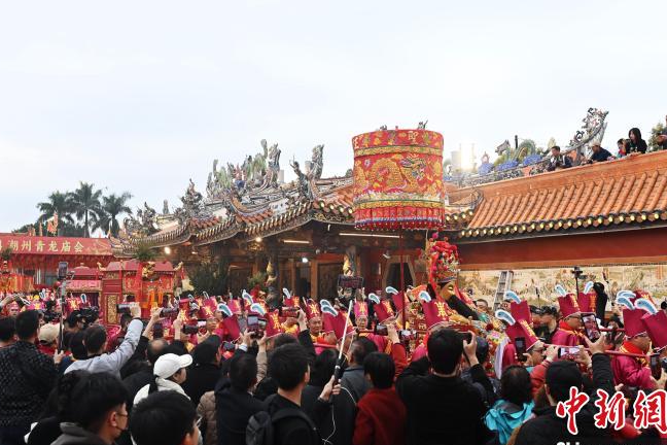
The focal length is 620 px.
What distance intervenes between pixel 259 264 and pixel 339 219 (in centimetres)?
731

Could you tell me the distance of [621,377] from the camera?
4592 mm

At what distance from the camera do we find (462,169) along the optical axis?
18868 mm

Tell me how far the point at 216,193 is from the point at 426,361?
2296 cm

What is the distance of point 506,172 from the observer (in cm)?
1453

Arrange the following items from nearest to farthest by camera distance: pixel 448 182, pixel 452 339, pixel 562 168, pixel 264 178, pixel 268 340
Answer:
pixel 452 339 < pixel 268 340 < pixel 562 168 < pixel 448 182 < pixel 264 178

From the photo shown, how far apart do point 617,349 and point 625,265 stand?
5.96 metres

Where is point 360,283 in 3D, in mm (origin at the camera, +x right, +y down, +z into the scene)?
(236, 531, 5378)

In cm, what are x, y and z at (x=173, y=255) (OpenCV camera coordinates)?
(-576, 120, 2226)

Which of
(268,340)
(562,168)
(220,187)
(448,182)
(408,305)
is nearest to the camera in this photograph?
(268,340)

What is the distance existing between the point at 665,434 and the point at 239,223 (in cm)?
1331

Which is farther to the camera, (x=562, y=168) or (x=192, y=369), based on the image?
(x=562, y=168)

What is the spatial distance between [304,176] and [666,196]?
6699 millimetres

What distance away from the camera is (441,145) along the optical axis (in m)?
7.60

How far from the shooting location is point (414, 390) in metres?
3.26

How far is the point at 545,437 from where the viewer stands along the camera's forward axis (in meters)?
2.64

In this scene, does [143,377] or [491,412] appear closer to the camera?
[491,412]

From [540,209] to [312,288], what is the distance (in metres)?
7.72

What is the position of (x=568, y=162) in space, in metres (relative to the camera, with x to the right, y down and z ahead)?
(4.96, -1.27, 13.14)

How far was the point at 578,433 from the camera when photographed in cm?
264

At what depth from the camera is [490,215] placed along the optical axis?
1355 centimetres

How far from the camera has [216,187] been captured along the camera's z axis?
2704 centimetres

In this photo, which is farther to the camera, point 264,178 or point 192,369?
point 264,178
